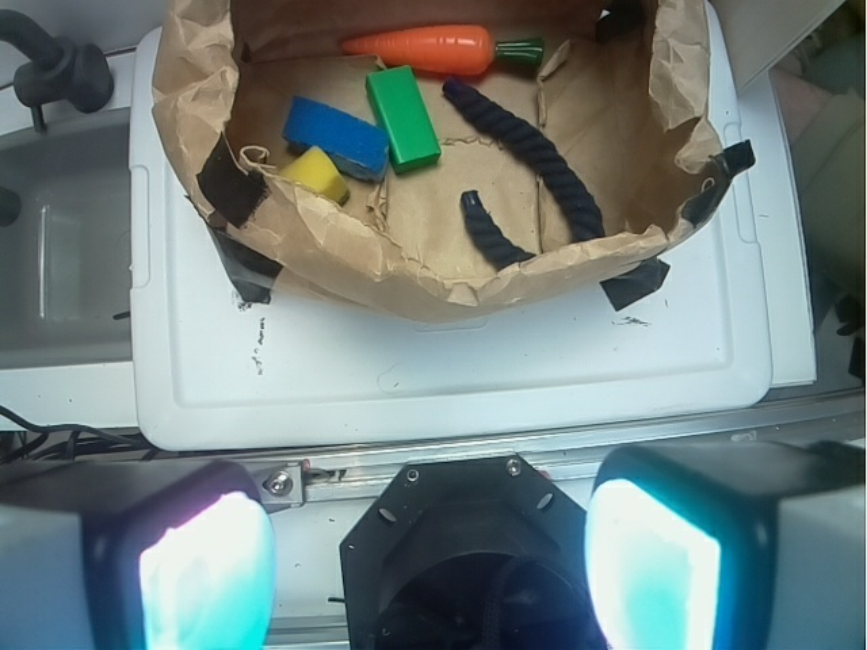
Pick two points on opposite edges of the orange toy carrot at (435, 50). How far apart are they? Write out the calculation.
Real size ≈ 12.6 cm
Edges: (343, 50), (542, 50)
Size in the image = 542 - 343 = 199 px
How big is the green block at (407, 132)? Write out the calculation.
Real size ≈ 6.3 cm
Edges: (386, 71), (419, 167)
Size in the image = sqrt((419 - 386)^2 + (167 - 71)^2) = 102 px
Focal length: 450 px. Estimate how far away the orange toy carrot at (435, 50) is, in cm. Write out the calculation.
Distance from the camera = focal length * real size / size in the image = 450 * 12.6 / 199 = 28.5 cm
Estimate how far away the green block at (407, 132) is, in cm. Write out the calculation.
Distance from the camera = focal length * real size / size in the image = 450 * 6.3 / 102 = 27.8 cm
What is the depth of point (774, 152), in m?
0.286
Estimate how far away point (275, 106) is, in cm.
29.1
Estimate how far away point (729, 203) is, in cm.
28.5
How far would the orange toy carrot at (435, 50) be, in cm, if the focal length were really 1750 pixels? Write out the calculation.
Distance from the camera = focal length * real size / size in the image = 1750 * 12.6 / 199 = 110.8 cm
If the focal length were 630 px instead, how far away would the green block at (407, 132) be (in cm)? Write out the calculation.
Distance from the camera = focal length * real size / size in the image = 630 * 6.3 / 102 = 38.9 cm
